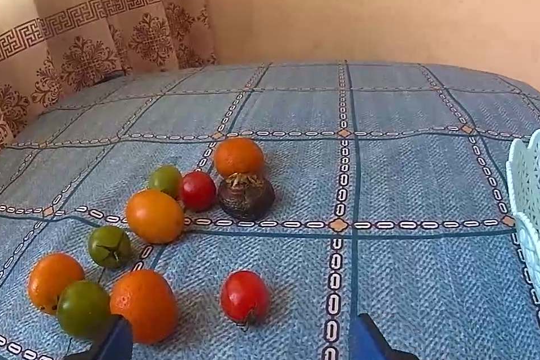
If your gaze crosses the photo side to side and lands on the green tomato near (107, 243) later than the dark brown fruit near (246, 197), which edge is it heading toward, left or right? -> left
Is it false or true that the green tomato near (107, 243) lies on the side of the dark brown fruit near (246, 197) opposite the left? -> false
